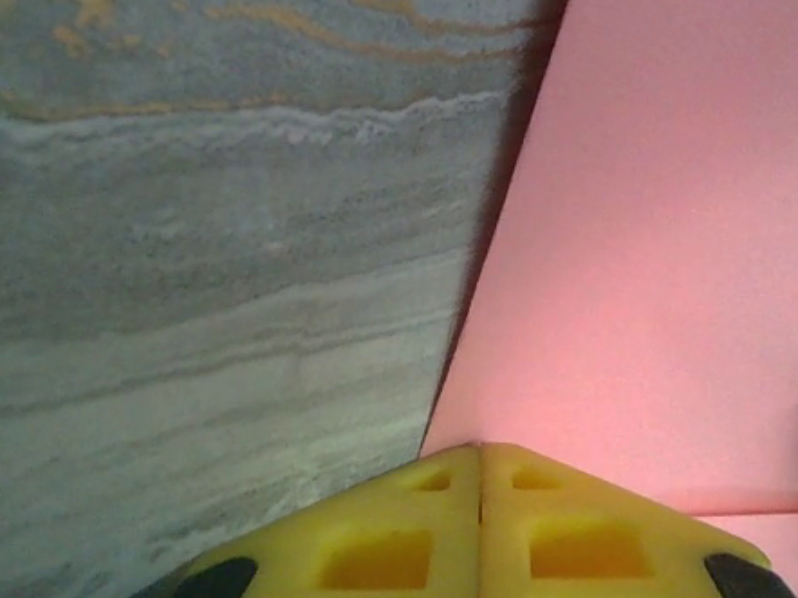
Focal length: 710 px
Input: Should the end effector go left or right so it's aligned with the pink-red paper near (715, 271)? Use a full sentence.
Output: With the gripper as reference, the pink-red paper near (715, 271) sits to the right.
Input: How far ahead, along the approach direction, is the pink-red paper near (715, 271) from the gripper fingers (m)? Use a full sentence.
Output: Along the tool axis, the pink-red paper near (715, 271) sits beyond the tool tip by 0.024 metres.
